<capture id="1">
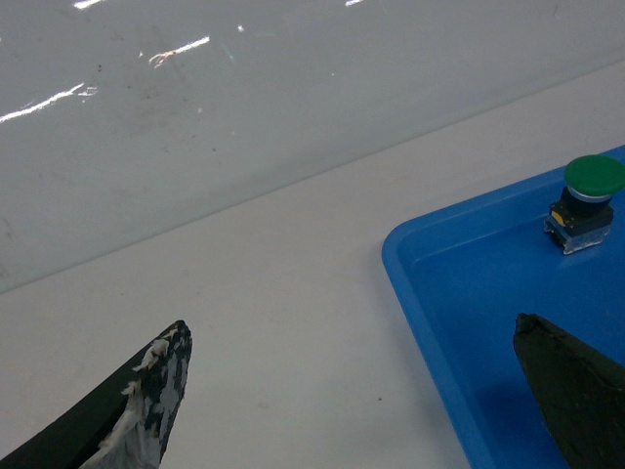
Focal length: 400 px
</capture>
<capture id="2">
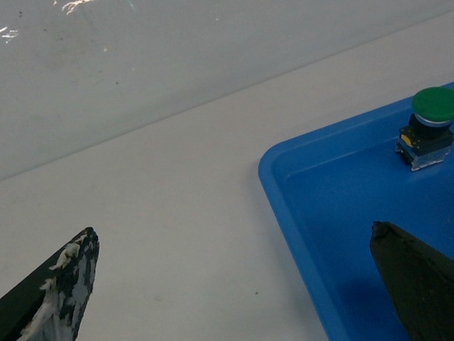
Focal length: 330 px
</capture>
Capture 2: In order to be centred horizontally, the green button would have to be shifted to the left.
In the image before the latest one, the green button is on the right.
